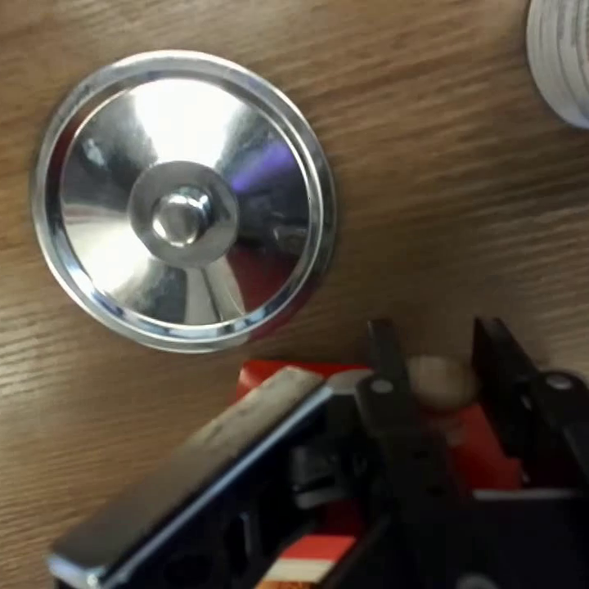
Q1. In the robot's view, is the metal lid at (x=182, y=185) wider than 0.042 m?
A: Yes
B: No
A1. A

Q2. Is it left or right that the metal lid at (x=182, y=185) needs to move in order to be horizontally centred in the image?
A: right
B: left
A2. A

